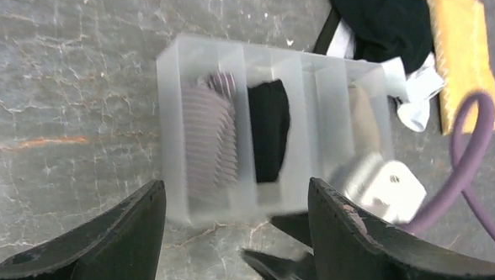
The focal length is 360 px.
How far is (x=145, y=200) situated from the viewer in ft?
0.383

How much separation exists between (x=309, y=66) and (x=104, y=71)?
0.258 metres

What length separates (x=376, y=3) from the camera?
0.546 meters

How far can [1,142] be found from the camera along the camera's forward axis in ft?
0.954

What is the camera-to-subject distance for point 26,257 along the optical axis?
0.075 metres

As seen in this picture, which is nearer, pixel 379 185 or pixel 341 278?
pixel 341 278

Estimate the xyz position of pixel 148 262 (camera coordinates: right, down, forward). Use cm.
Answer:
(-3.2, 4.0, 11.6)

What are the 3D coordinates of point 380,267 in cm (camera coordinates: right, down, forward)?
(2.7, 2.6, 7.3)

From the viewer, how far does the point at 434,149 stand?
24.31 inches

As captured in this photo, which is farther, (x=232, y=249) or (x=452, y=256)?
(x=232, y=249)

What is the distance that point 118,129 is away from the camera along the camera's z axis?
1.123ft

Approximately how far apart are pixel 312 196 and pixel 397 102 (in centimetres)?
49.3

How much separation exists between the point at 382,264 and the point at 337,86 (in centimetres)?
42.6

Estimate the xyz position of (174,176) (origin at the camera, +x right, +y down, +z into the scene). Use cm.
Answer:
(-7.3, 3.7, 35.9)

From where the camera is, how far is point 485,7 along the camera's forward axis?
2.575ft

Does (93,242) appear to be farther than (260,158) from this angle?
No

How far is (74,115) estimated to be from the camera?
32.3cm

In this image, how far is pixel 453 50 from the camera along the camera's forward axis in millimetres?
636

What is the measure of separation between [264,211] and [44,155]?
0.749 feet

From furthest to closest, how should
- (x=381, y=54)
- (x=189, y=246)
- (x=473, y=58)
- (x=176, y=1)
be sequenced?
(x=473, y=58)
(x=381, y=54)
(x=176, y=1)
(x=189, y=246)

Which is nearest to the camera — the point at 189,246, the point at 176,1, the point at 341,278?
the point at 341,278

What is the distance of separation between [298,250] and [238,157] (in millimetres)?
154

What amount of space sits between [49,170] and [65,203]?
1.26 inches
